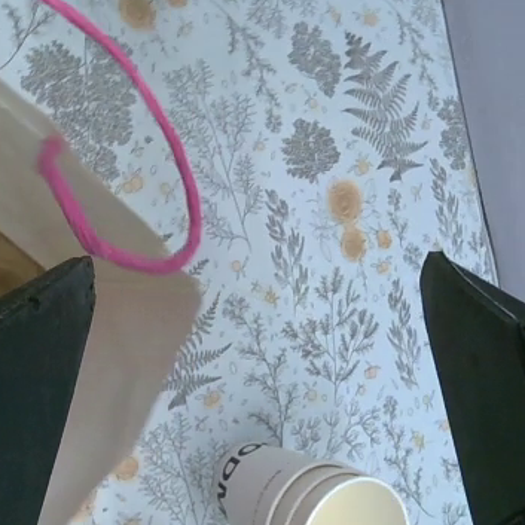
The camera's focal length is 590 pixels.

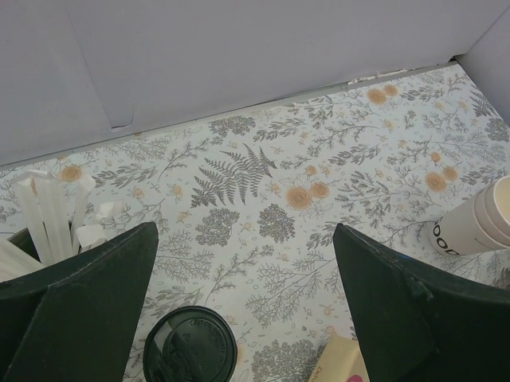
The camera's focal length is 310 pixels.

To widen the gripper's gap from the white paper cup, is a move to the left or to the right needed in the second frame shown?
Left.

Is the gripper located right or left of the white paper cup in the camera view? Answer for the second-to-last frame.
Left.

